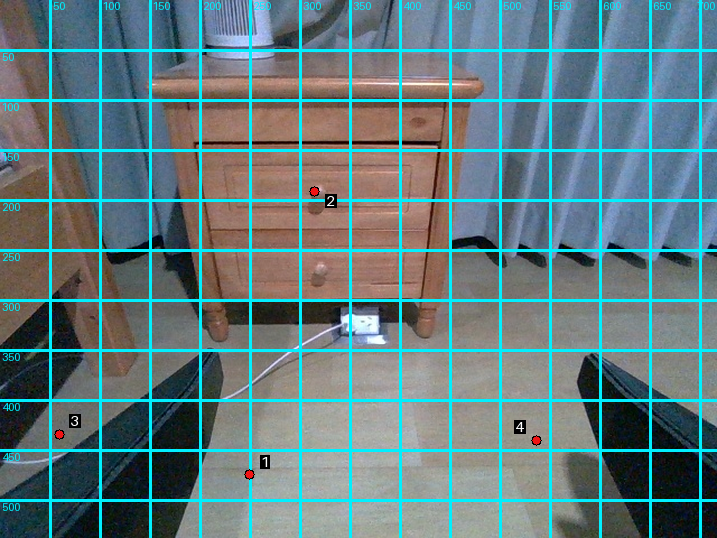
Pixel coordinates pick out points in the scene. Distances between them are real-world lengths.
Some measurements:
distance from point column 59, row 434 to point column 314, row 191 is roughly 534 mm
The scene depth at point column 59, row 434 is 670 mm.
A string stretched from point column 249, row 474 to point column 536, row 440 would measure 433 mm.
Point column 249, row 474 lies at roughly 628 mm from the camera.
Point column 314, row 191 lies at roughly 687 mm from the camera.
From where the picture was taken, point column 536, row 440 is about 686 mm away.
